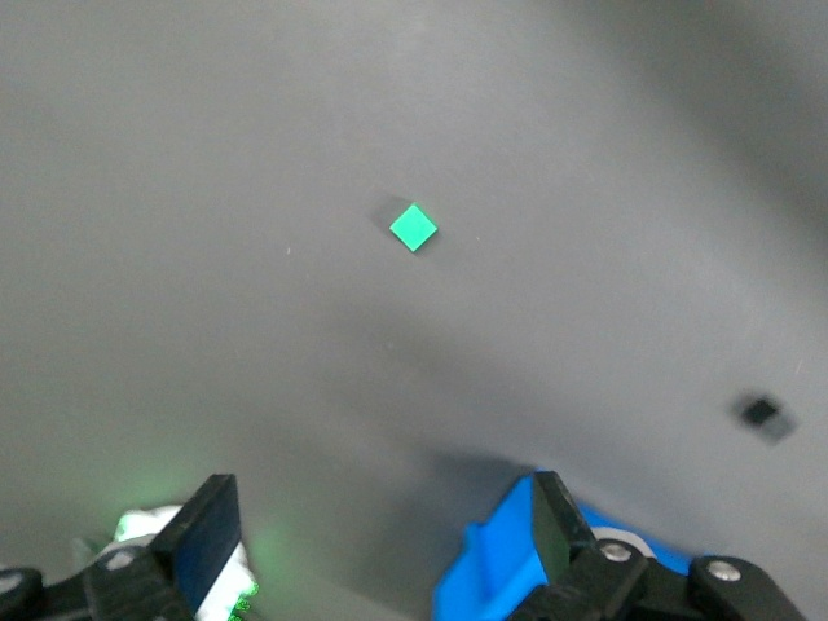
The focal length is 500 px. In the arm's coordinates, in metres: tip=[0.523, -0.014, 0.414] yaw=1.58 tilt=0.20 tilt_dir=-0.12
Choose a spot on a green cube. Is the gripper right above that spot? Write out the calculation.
Green cube: pixel (414, 228)
Spot straight below the gripper: (418, 267)
Gap right in the picture ≈ -0.004 m
Gap up in the picture ≈ 0.045 m
Picture right, in the arm's axes = (cos(yaw), sin(yaw)) = (cos(1.58), sin(1.58)) = (-0.009, 1.000)
Picture up, in the arm's axes = (-sin(yaw), cos(yaw)) = (-1.000, -0.009)
Move = gap right × picture right + gap up × picture up = -0.004 × (-0.009, 1.000) + 0.045 × (-1.000, -0.009) = (-0.045, -0.004) m
Target = tip + move = (0.523, -0.014) + (-0.045, -0.004) = (0.478, -0.018) m
Length of the move = √((-0.045)² + (-0.004)²) = 0.045 m
Lined up (within 0.02 m)? 0.045 ≥ 0.02, so no
